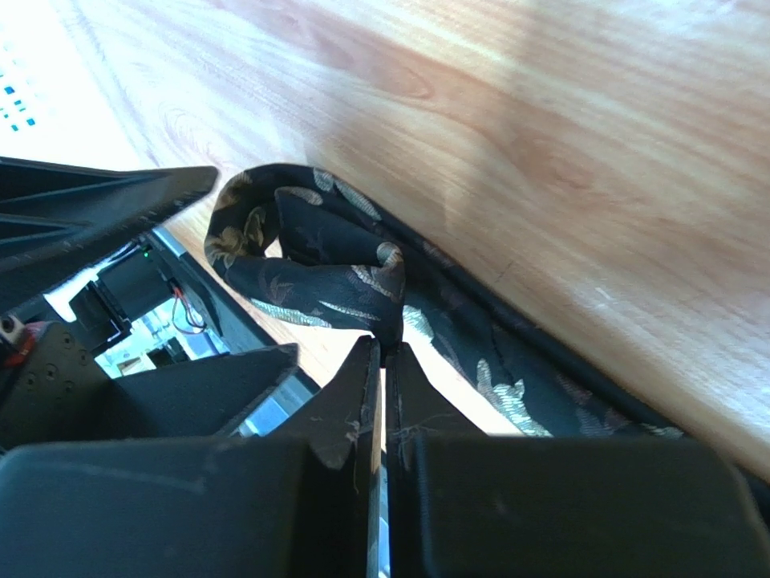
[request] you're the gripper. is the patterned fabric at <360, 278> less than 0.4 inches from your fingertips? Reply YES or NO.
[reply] NO
